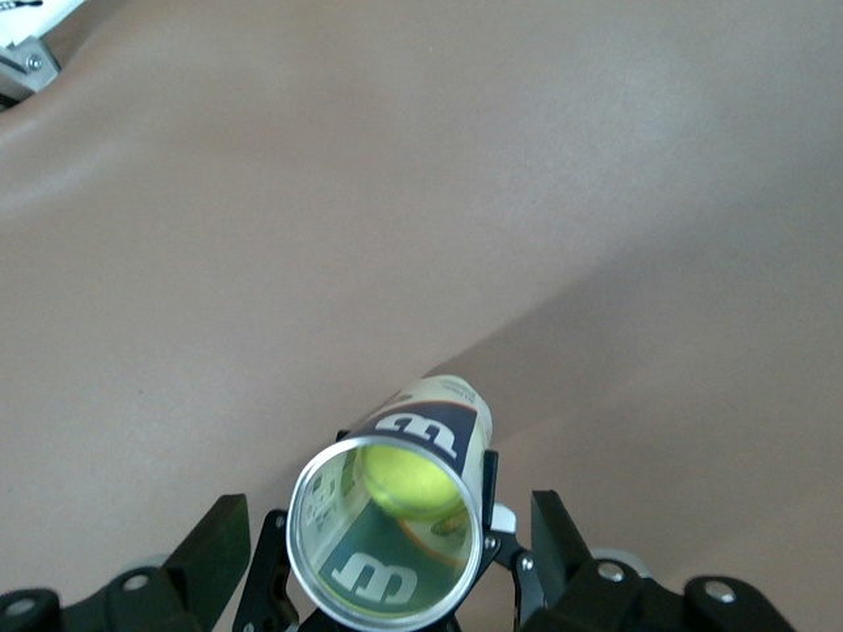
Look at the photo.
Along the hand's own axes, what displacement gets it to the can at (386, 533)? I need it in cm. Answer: Left by 0.4 cm / down by 2.8 cm / forward by 3.1 cm.
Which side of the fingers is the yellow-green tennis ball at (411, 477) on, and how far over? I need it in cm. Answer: Right by 0.6 cm.
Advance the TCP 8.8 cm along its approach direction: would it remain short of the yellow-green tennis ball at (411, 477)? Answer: No.
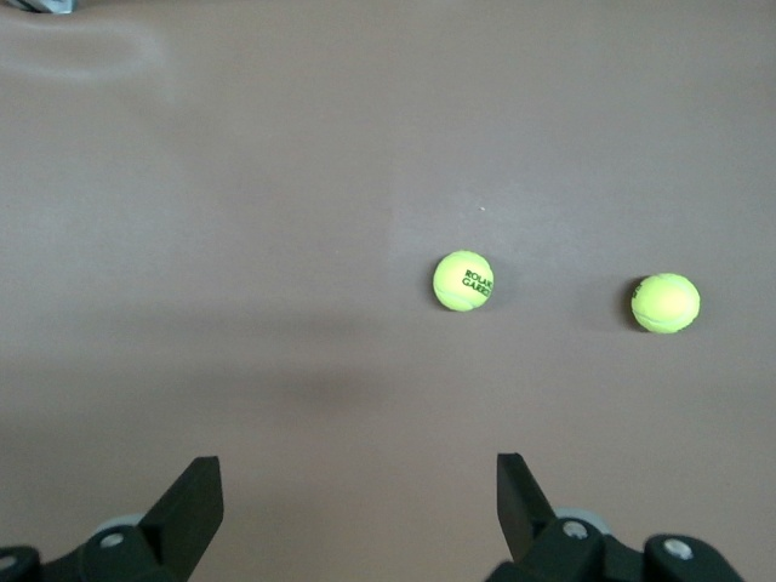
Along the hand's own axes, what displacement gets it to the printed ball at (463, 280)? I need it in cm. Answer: Right by 9.3 cm / up by 3.3 cm / forward by 35.1 cm.
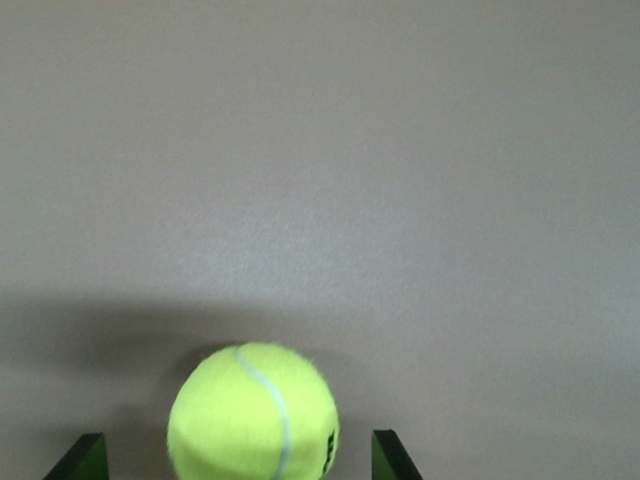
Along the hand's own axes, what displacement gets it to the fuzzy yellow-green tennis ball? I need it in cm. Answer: Right by 0.5 cm / up by 0.9 cm / back by 0.7 cm.
